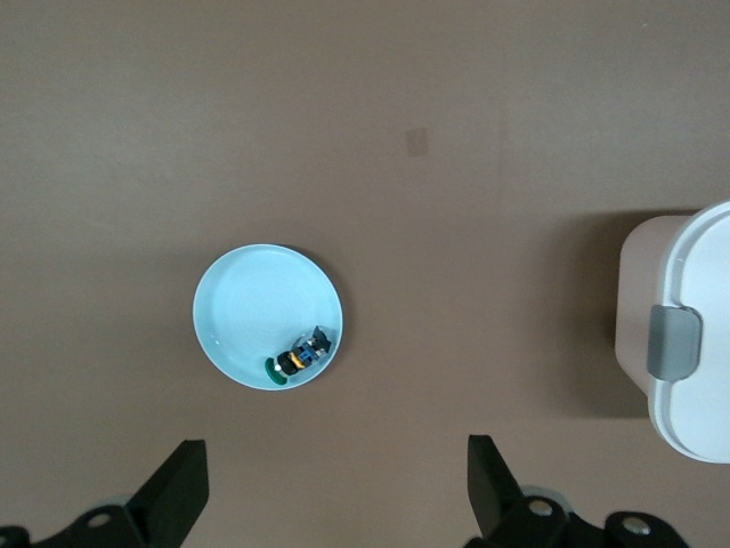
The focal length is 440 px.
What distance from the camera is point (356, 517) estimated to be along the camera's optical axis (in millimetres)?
607

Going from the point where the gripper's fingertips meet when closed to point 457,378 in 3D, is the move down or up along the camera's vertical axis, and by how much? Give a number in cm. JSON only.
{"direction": "down", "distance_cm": 6.2}

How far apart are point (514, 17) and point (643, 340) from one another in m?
0.355

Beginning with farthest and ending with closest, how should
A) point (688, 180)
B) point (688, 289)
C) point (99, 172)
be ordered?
point (99, 172) > point (688, 180) > point (688, 289)

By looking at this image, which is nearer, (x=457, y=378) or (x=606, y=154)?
(x=606, y=154)

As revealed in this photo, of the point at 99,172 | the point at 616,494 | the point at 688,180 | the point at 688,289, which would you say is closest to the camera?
the point at 688,289

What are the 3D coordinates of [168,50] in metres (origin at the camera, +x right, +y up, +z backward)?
(-0.228, 0.260, -0.499)

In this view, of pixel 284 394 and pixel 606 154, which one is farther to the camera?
pixel 284 394

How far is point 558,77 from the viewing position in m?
0.476

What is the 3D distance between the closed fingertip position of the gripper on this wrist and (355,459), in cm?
46.0

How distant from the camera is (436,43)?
47.7 cm

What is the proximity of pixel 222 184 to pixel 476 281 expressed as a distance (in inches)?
12.72

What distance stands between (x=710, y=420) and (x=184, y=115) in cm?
61.3

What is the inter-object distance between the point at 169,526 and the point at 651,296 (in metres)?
0.412

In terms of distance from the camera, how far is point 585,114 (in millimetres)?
482

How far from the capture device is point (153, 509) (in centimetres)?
11.4

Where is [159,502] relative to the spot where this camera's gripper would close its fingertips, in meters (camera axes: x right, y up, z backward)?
(-0.045, 0.003, 0.049)

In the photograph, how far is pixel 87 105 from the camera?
51.8 cm

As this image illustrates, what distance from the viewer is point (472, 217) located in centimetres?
51.3

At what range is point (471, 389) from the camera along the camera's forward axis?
1.825 ft

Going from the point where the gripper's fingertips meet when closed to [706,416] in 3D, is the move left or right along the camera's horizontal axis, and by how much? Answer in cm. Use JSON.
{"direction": "right", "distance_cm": 30.3}

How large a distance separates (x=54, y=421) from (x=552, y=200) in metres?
0.716

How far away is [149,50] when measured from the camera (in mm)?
500

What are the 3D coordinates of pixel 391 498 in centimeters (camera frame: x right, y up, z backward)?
(3.2, -29.7, -59.6)

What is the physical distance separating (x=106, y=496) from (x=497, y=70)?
76.1 centimetres

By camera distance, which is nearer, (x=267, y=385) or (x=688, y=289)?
(x=688, y=289)

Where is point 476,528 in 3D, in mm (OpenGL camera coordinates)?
(146, -339, -597)
